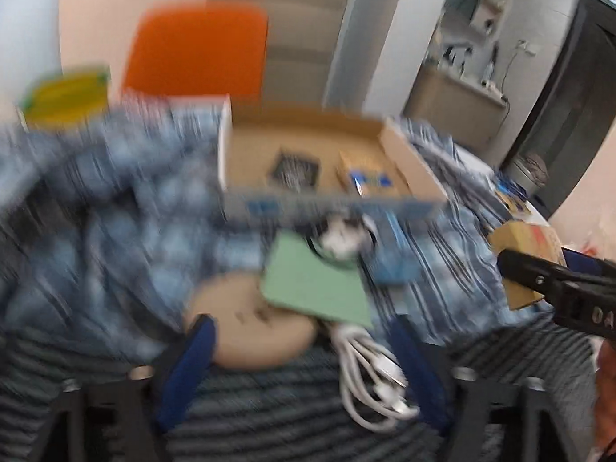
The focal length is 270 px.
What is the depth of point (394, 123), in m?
0.504
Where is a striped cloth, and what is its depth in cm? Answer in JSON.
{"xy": [84, 238], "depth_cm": 17.2}
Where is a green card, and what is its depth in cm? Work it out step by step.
Location: (301, 281)
Edges: (268, 264), (365, 293)
Size in pixels = sqrt((365 - 268)^2 + (293 - 264)^2) = 101 px
Real size: about 7.1 cm
Depth = focal length * real size / size in pixels = 270 * 7.1 / 101 = 19.0 cm
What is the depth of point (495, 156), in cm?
159.5
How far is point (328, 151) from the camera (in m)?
0.351
